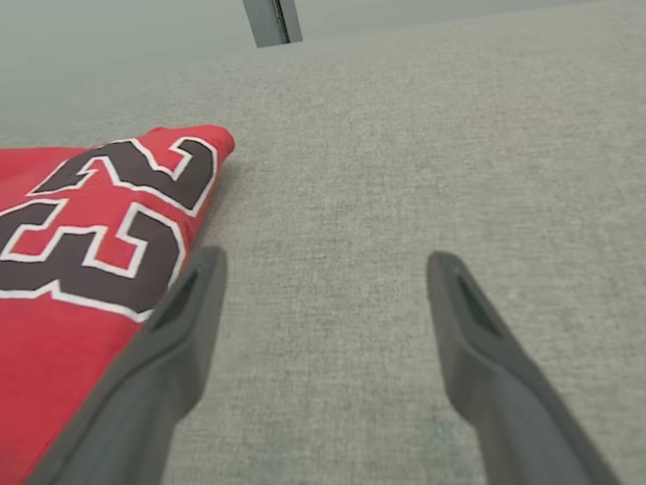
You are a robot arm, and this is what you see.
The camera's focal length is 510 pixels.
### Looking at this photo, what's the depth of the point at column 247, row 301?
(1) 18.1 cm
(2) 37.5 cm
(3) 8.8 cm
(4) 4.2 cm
(1)

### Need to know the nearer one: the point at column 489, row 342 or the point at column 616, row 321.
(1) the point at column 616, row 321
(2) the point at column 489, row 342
(2)

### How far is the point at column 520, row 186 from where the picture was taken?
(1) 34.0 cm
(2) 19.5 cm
(2)

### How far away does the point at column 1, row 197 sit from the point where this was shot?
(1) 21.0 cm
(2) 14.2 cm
(1)

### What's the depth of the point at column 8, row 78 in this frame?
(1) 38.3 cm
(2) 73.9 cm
(2)

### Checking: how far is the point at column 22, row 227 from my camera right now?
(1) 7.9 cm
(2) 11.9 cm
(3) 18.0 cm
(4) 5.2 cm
(3)

